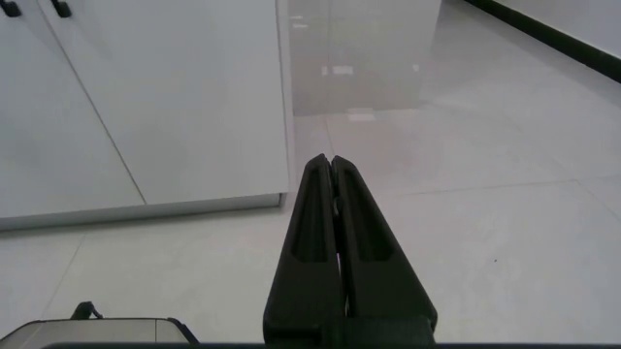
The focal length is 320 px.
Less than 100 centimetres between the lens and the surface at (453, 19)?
No
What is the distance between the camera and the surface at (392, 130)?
113.6 centimetres
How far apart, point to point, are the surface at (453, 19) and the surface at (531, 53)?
53.7 centimetres
